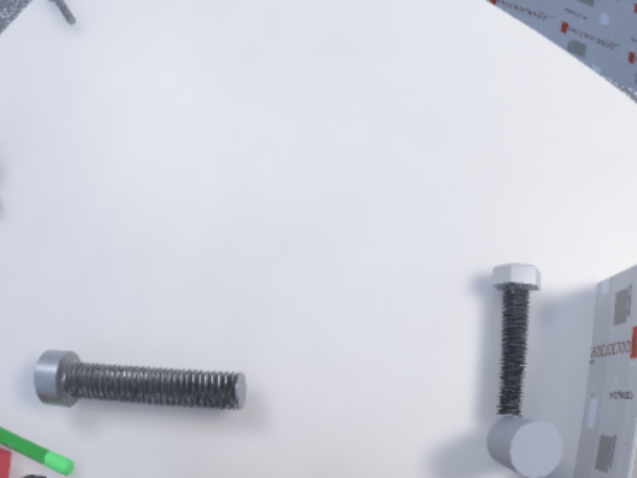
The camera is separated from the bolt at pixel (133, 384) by 20cm.
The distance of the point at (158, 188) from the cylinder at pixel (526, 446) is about 19cm.
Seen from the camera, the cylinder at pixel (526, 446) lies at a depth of 17cm.
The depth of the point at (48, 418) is 22cm.
